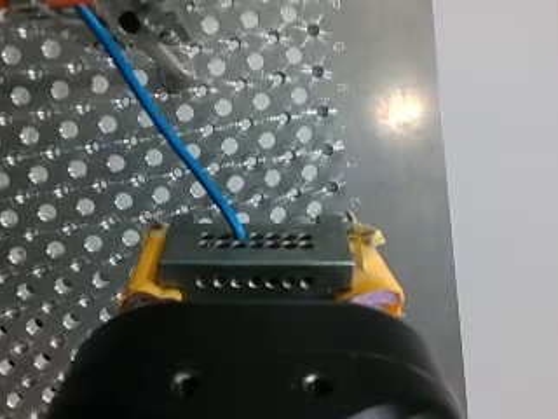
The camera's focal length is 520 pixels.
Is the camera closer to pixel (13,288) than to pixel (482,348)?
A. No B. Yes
B

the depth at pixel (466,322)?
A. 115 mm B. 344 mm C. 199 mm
B

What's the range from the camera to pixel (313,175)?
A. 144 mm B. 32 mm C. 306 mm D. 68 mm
C

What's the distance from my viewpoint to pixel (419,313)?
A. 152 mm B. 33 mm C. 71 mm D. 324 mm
D

